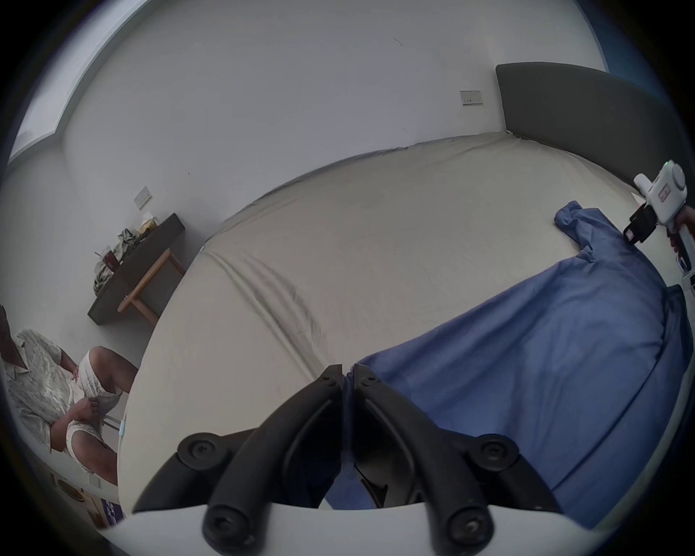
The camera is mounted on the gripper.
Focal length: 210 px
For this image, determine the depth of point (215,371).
Estimated at 28.9 centimetres.
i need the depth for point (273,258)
It's roughly 49.1 centimetres from the lens.
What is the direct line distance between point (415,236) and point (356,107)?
About 93.9 centimetres, straight-line.
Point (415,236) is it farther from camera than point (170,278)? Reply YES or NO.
NO
